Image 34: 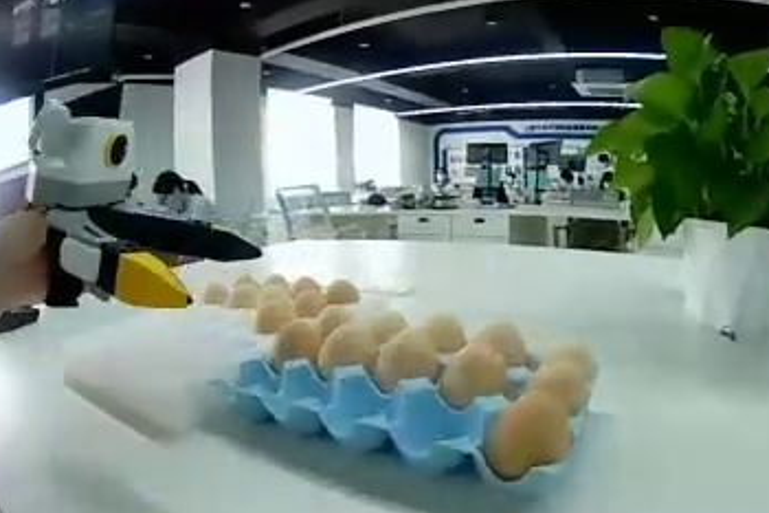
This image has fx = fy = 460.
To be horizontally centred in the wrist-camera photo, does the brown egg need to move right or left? left
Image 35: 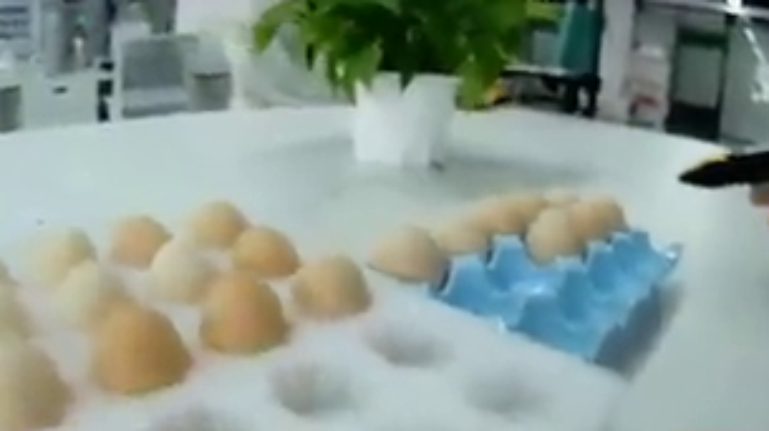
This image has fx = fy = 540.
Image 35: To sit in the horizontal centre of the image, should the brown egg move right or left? right
